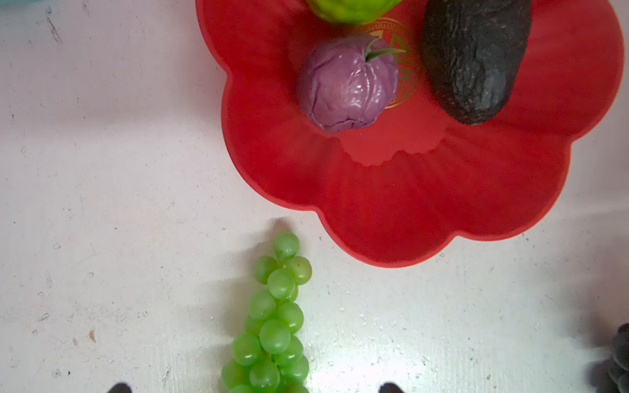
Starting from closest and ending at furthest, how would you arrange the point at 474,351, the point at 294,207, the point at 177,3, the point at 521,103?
the point at 294,207, the point at 177,3, the point at 521,103, the point at 474,351

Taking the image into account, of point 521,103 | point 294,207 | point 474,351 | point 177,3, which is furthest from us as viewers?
point 474,351

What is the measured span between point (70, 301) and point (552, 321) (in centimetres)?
36.4

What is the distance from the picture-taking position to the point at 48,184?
0.203 metres

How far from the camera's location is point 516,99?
10.36 inches

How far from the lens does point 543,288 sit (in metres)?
0.298

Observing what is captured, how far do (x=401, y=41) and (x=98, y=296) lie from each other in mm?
274

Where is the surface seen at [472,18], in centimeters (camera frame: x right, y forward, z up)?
(8.7, 22.2, 9.5)

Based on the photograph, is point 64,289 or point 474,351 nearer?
point 64,289

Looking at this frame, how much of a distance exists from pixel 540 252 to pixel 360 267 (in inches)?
5.57

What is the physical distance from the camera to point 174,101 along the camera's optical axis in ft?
0.738

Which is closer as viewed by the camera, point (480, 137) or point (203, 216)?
point (203, 216)

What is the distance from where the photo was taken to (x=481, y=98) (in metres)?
0.235

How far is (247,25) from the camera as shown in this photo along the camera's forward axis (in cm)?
21.4

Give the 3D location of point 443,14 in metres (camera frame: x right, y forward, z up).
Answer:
(0.074, 0.228, 0.102)

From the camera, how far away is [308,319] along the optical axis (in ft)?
0.823

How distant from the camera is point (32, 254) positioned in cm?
20.0

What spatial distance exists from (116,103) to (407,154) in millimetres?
209

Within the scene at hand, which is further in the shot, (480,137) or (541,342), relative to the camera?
(541,342)

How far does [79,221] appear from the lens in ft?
0.684

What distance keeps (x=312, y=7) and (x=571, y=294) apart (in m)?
0.282

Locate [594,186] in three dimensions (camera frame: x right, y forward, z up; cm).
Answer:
(20.9, 30.7, 0.5)

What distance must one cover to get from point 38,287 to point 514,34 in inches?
13.21
